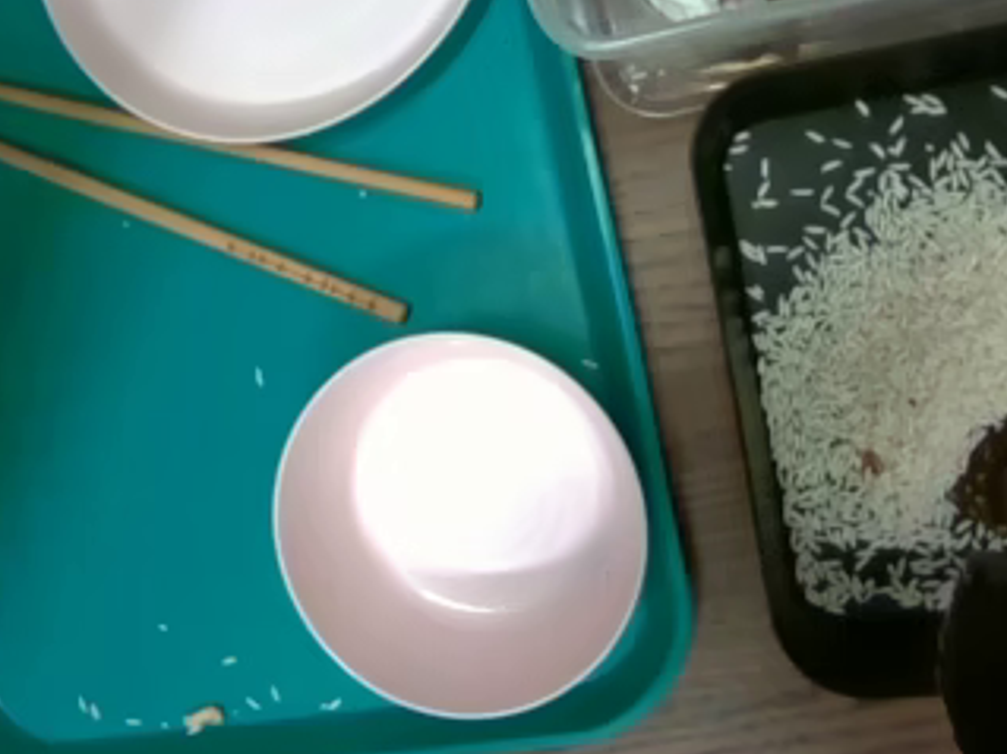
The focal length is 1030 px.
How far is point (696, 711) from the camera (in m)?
0.344
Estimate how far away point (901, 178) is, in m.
0.328
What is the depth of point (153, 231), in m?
0.398
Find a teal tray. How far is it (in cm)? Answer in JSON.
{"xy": [102, 361], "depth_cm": 40.3}
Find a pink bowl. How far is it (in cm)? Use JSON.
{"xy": [462, 515], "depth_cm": 35.6}
